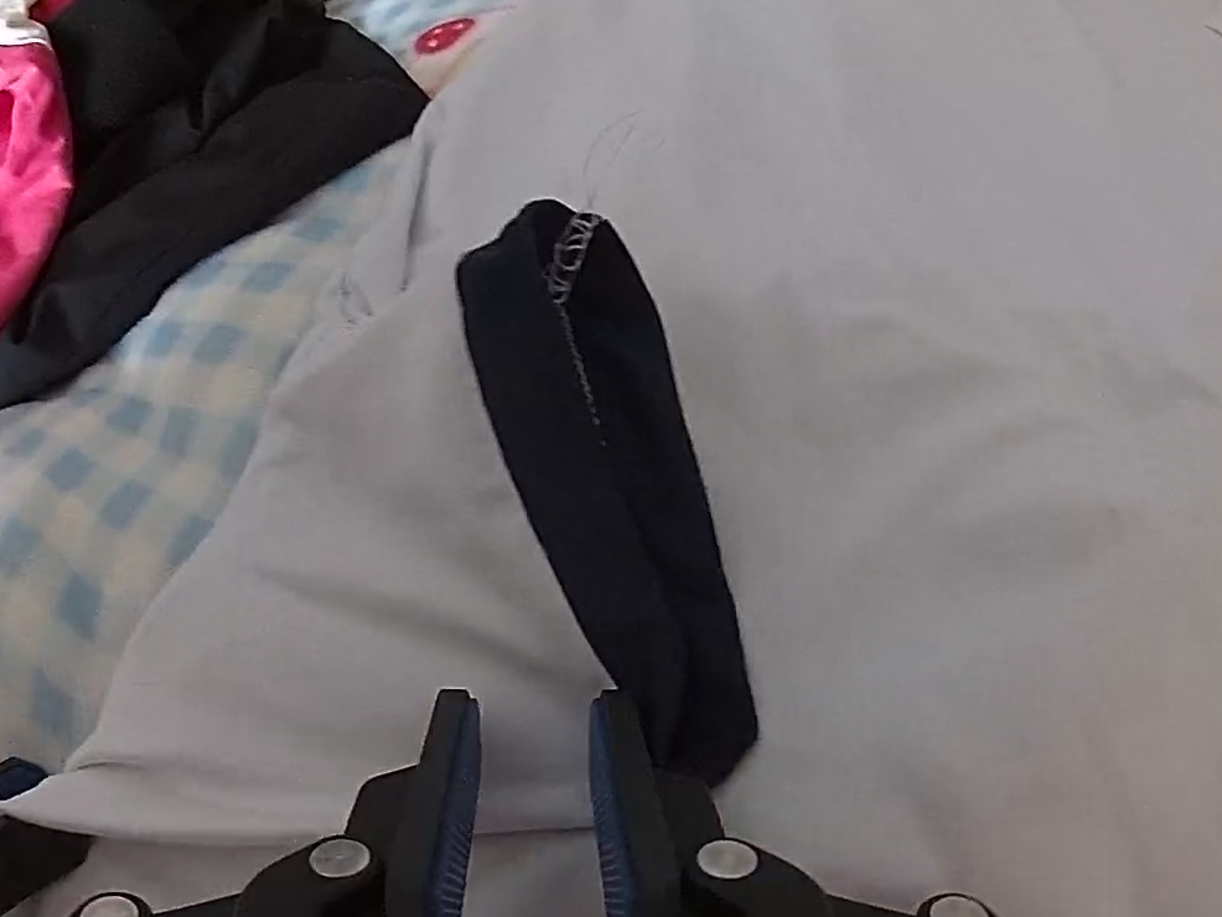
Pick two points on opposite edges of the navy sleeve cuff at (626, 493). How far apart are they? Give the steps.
Actual span ≈ 3.0 cm
Endpoints: (529, 522), (701, 472)
Span in the image = √((701 - 529)² + (522 - 472)²) = 179 px
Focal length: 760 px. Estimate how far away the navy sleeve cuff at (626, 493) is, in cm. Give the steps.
Depth = focal length · actual span / span in the image = 760 · 3.0 / 179 = 12.7 cm
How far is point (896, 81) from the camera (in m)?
0.18
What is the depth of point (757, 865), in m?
0.07
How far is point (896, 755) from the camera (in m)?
0.09
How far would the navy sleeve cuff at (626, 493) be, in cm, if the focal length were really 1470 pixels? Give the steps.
Depth = focal length · actual span / span in the image = 1470 · 3.0 / 179 = 24.6 cm
